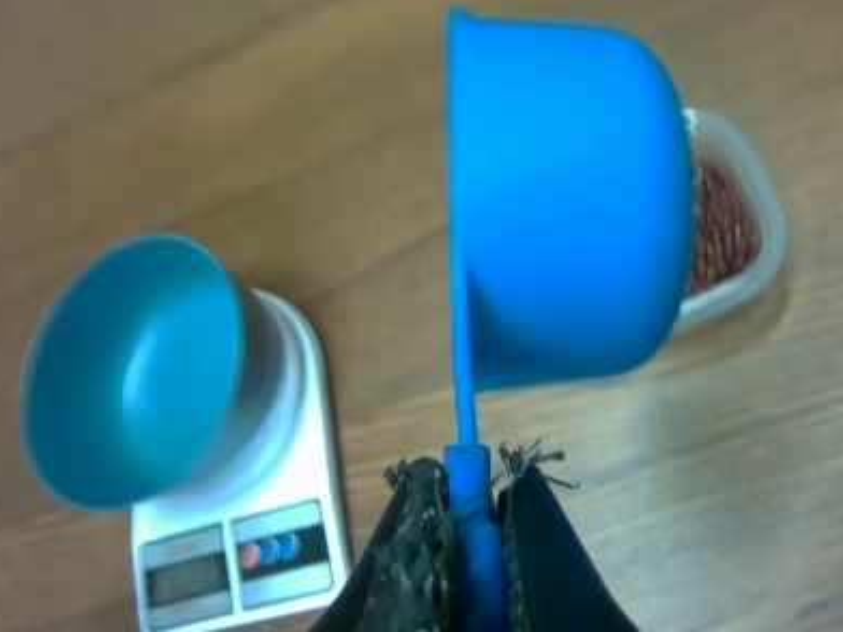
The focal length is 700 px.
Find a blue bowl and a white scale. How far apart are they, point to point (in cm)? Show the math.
Blue bowl: pixel (140, 340), depth ~ 49.0 cm
White scale: pixel (239, 542), depth ~ 44.7 cm
Offset across the image ~ 15.1 cm
Depth offset = 49.0 - 44.7 = 4.3 cm
Total distance = sqrt(offset across the image**2 + depth offset**2) = sqrt(15.1**2 + 4.3**2) = 15.7 cm
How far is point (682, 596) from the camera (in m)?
0.38
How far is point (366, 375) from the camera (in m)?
0.48
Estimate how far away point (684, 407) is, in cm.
40.8
